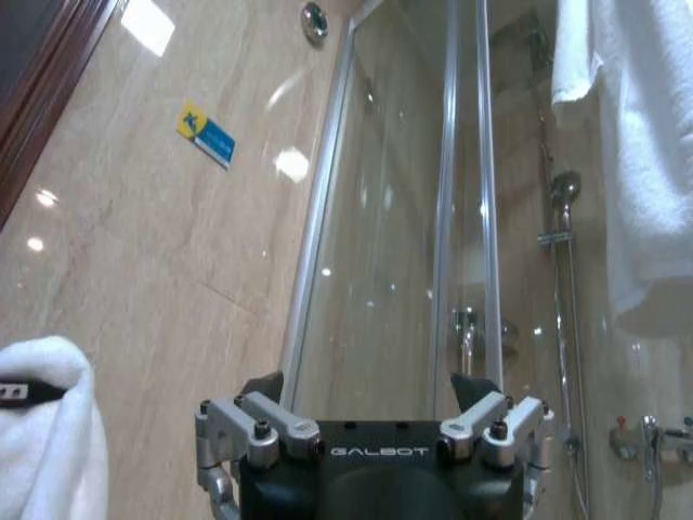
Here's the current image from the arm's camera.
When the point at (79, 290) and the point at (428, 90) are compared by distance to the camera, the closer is the point at (79, 290).
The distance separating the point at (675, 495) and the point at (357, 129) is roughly 43.6 in.
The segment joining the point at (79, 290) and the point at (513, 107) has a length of 67.1 in.
